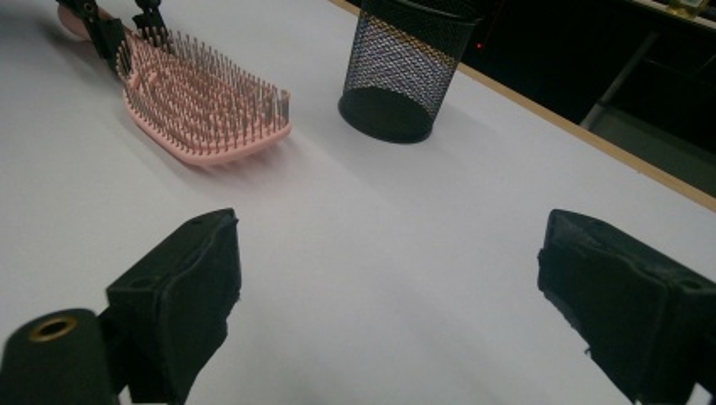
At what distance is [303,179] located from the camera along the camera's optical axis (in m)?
0.230

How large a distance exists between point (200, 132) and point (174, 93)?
4.4 cm

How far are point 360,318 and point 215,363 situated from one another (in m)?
0.063

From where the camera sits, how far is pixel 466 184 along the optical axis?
26.8cm

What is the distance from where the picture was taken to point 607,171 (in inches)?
13.38

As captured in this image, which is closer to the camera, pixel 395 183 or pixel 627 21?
pixel 395 183

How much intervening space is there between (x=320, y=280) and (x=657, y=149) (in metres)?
1.697

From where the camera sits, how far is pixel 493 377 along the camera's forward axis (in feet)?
0.525

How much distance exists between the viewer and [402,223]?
0.221m

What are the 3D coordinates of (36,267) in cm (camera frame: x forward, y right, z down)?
(15.1, -13.3, 2.7)

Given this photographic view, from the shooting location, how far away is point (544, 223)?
0.834ft

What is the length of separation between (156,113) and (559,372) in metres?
0.258

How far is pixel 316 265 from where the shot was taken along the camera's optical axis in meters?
0.183

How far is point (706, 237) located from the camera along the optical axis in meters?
0.292

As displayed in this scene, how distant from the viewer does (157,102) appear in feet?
0.747

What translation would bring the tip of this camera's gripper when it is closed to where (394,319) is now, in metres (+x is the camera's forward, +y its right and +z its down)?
(0.058, 0.008, 0.048)

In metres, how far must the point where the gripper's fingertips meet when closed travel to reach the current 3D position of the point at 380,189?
0.129

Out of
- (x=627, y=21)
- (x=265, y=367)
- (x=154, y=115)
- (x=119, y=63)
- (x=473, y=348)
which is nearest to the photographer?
(x=265, y=367)

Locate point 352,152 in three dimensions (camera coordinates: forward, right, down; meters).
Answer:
(0.265, -0.004, -0.036)

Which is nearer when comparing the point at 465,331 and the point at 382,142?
the point at 465,331

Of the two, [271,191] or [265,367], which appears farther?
[271,191]

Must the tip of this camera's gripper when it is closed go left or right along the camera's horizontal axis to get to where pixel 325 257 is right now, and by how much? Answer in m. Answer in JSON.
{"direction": "left", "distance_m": 0.025}

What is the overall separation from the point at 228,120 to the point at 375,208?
103 mm

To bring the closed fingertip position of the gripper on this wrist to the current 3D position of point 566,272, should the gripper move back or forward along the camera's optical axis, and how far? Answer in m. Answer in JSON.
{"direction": "back", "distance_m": 0.027}

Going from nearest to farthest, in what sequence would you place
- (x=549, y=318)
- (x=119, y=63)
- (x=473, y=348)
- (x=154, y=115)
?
1. (x=473, y=348)
2. (x=549, y=318)
3. (x=154, y=115)
4. (x=119, y=63)

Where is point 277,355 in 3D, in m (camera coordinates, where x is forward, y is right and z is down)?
(0.147, -0.032, 0.061)

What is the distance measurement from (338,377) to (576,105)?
170.5cm
